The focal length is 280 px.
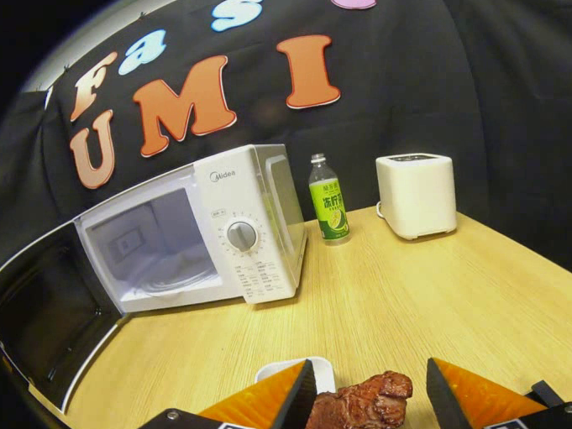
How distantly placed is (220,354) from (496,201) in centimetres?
86.8

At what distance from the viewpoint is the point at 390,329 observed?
24.2 centimetres

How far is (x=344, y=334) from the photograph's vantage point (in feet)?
0.85

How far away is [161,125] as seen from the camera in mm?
738

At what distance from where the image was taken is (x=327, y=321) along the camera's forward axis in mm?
295

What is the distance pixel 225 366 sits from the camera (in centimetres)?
26.1

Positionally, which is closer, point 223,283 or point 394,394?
point 394,394

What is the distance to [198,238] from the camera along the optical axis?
1.999 ft

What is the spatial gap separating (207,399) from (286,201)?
13.92 inches

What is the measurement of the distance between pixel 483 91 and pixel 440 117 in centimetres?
18.9

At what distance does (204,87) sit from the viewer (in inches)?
27.32

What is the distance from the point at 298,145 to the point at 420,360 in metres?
0.67

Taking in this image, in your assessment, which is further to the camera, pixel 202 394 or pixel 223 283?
pixel 223 283

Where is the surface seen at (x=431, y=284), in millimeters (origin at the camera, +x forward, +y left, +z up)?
(297, -187, -103)

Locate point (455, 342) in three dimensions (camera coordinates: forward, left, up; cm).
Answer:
(18.6, -15.4, -13.8)

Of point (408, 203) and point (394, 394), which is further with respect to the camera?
point (408, 203)

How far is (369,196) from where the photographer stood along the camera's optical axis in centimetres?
74.8
